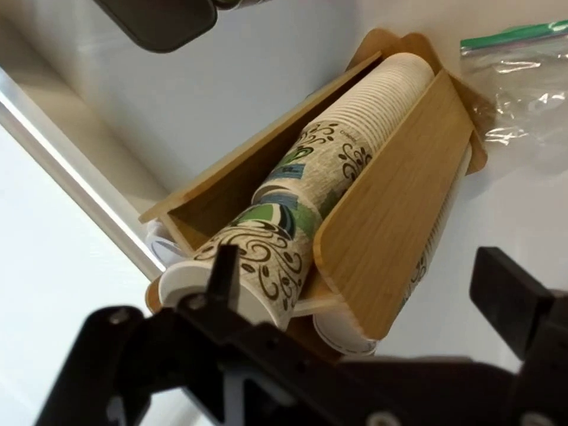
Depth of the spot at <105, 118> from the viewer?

It's 40.5 inches away.

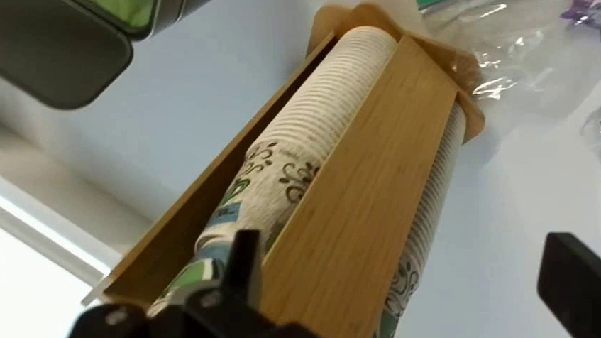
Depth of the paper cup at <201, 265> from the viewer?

It's 13.2 inches away.

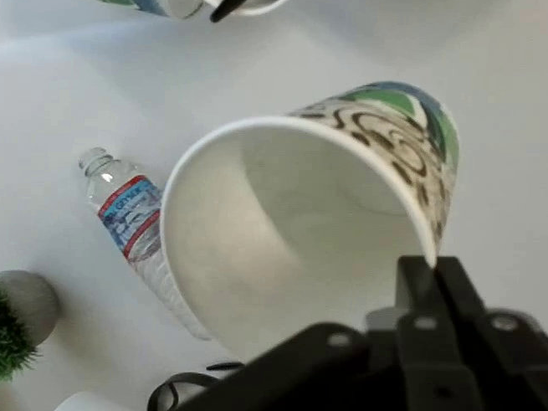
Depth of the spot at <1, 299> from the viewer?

It's 24.4 inches away.

